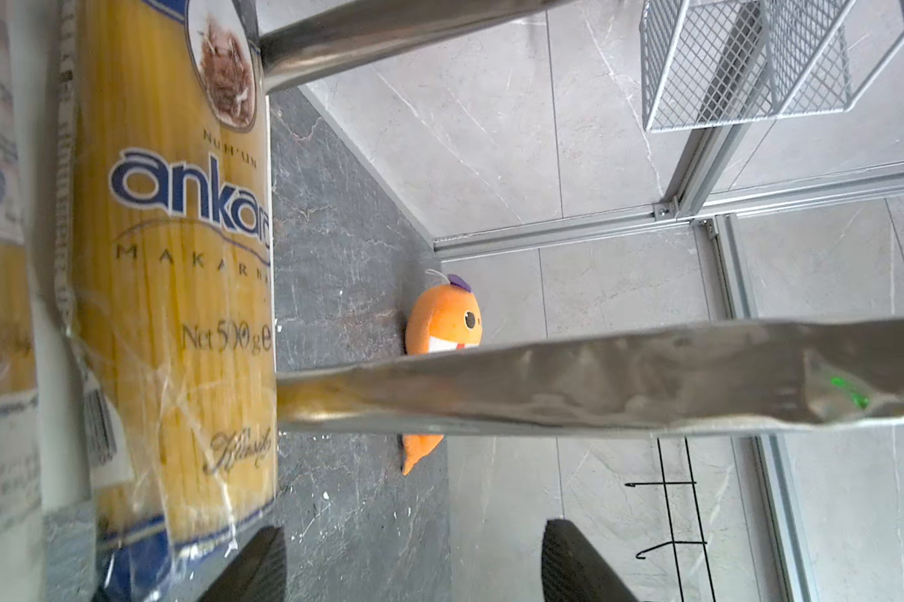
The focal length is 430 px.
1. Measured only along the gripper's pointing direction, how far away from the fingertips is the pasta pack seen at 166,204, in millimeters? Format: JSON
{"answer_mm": 77}
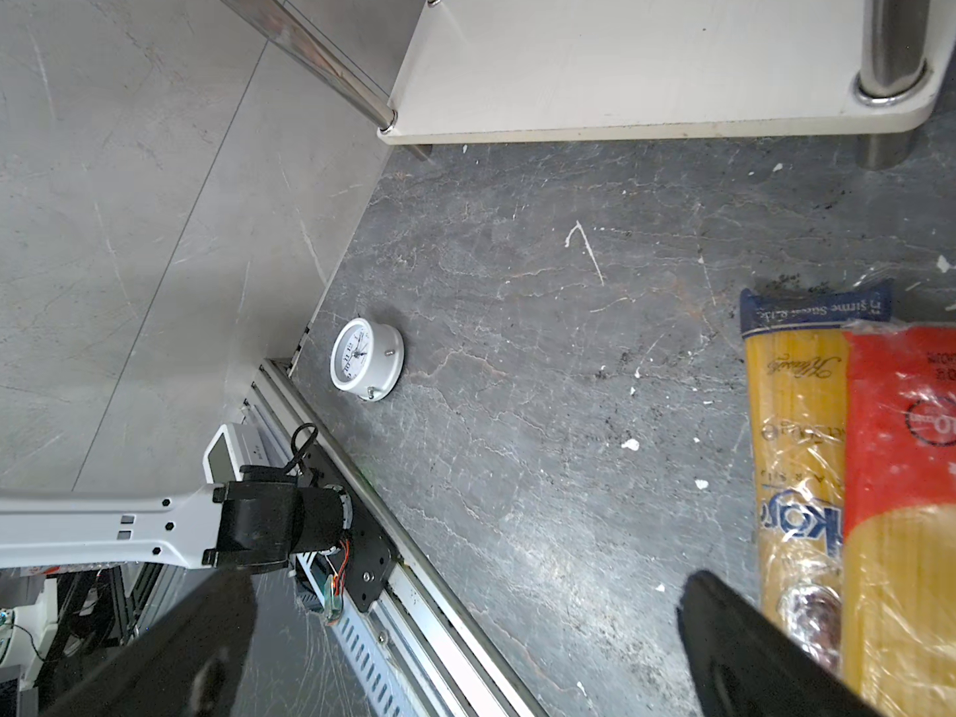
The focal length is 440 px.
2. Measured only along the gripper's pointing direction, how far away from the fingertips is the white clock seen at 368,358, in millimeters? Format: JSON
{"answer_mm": 358}
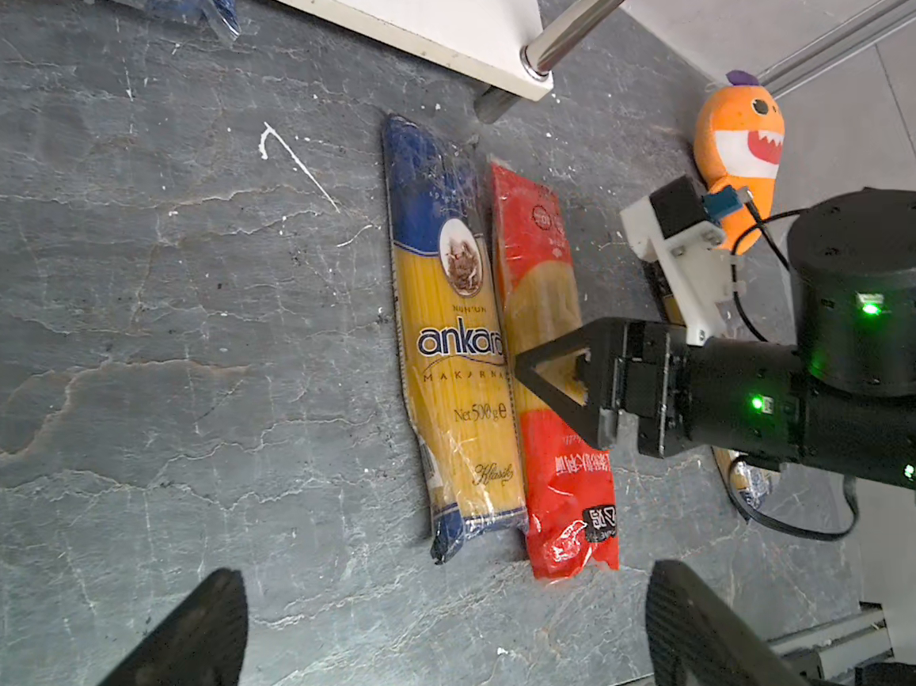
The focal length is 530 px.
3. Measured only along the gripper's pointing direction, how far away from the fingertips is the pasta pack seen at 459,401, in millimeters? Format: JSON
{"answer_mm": 213}
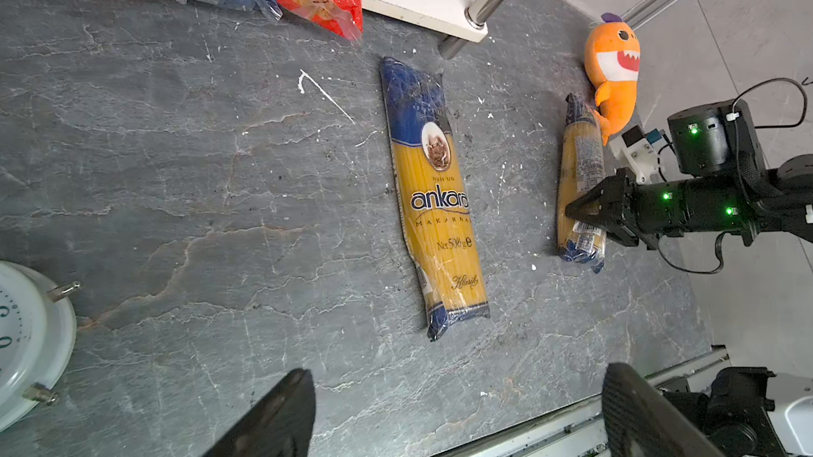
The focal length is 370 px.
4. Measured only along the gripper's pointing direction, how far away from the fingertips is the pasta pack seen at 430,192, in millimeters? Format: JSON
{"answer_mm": 271}
